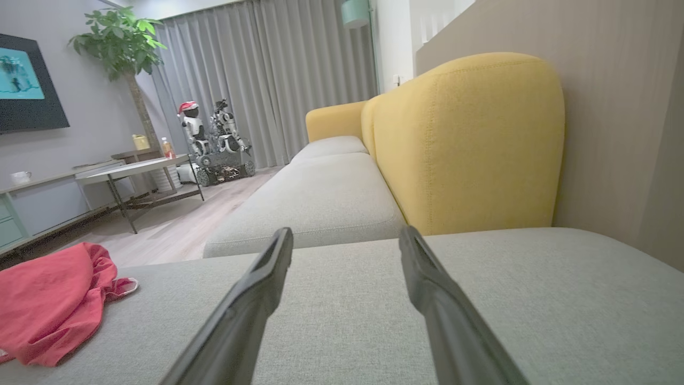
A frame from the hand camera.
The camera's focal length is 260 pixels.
Q: Looking at this photo, is the surface at 569,111 farther from the camera than the surface at 270,45?
A: no
Q: Determine the additional camera distance of the surface at 264,167 over the surface at 93,146.
A: Just about 1.34 m.
Q: Work out how far the surface at 57,183 is from the camera's viewpoint.
A: About 1.87 m.
